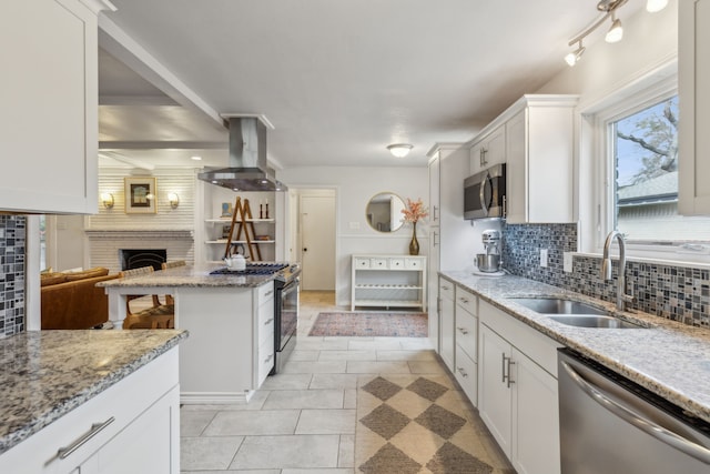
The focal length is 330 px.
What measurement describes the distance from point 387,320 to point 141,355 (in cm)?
402

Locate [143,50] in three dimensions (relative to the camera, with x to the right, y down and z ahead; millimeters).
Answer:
(-1292, -1139, 2025)

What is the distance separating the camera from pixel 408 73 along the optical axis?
235 cm

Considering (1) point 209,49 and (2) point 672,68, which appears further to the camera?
(1) point 209,49

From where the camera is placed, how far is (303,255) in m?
6.98

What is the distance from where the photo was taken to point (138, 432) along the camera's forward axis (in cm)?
98

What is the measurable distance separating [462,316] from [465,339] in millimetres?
159

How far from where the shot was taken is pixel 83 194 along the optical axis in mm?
1098

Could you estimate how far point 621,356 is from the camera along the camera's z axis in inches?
39.6

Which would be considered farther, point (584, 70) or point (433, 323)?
point (433, 323)

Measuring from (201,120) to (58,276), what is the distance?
2194mm

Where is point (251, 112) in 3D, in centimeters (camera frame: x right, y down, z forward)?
(-99, -118, 315)

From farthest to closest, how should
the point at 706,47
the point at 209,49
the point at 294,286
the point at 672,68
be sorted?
the point at 294,286
the point at 209,49
the point at 672,68
the point at 706,47

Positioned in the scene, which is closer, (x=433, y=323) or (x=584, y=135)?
(x=584, y=135)

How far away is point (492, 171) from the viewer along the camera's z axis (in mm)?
2527

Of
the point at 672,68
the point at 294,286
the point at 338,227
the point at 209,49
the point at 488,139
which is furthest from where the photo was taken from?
the point at 338,227

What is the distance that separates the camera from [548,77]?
7.84 feet

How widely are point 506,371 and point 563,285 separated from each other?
34.0 inches

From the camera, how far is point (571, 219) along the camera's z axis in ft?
6.91

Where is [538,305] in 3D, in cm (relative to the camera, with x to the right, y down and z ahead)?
(112, 42, 202)

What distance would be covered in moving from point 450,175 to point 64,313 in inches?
158

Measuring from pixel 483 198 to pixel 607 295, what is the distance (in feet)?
3.59

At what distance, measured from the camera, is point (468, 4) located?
5.34 ft
